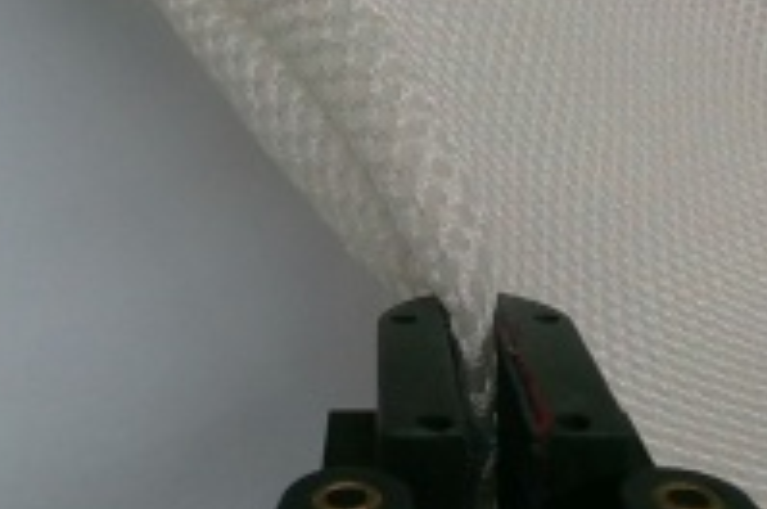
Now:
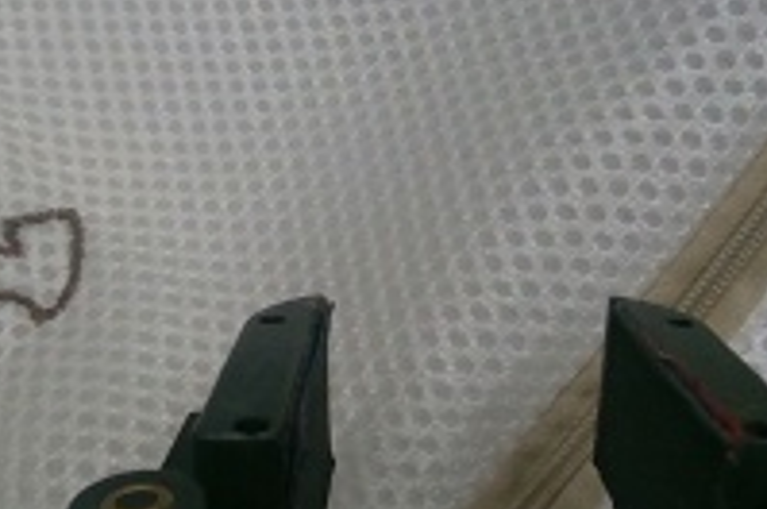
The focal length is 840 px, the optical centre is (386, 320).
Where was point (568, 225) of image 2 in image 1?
out of view
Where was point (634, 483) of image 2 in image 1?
on the gripper
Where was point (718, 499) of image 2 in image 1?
on the gripper
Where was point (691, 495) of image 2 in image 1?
on the gripper
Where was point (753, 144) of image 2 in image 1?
out of view
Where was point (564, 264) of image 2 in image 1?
out of view
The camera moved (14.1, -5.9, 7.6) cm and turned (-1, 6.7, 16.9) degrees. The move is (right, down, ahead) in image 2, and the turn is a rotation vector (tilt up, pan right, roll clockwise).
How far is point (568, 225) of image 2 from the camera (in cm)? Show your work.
In image 1: out of view, so can't triangulate
Depth by eye ≈ 12.8 cm
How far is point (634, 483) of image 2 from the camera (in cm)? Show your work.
In image 1: it moves with the camera, so can't triangulate
Depth by eye ≈ 9.0 cm
